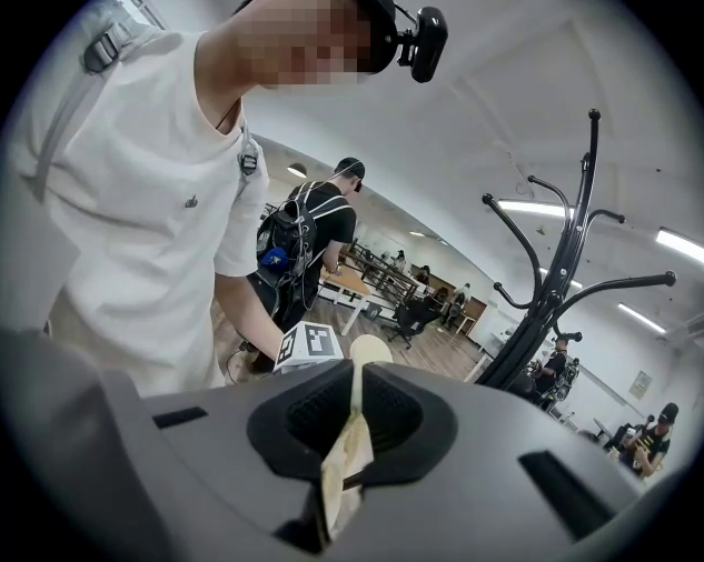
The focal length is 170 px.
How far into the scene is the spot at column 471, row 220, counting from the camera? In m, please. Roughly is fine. 3.3
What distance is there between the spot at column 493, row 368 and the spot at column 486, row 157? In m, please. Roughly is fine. 3.4
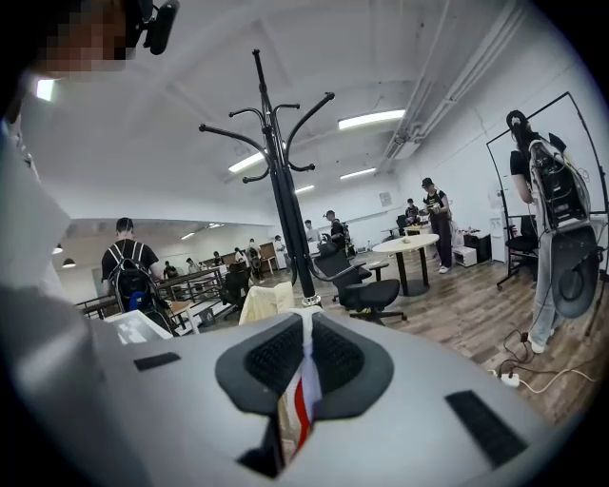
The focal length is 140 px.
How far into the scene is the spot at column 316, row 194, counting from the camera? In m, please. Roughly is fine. 5.6
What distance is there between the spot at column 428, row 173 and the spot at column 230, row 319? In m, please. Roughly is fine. 5.9
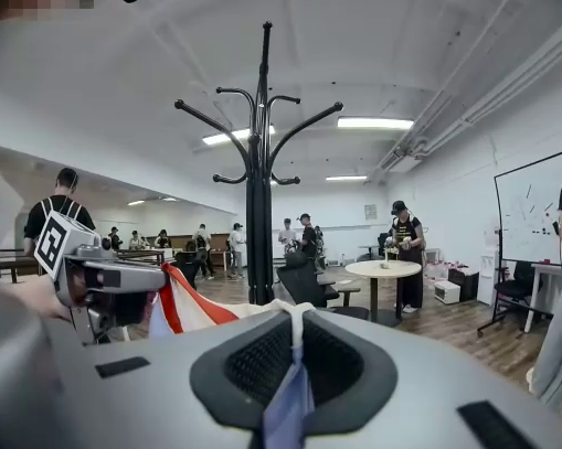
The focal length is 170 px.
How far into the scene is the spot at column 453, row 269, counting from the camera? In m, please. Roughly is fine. 1.9
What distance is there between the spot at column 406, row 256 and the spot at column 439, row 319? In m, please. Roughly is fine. 1.0
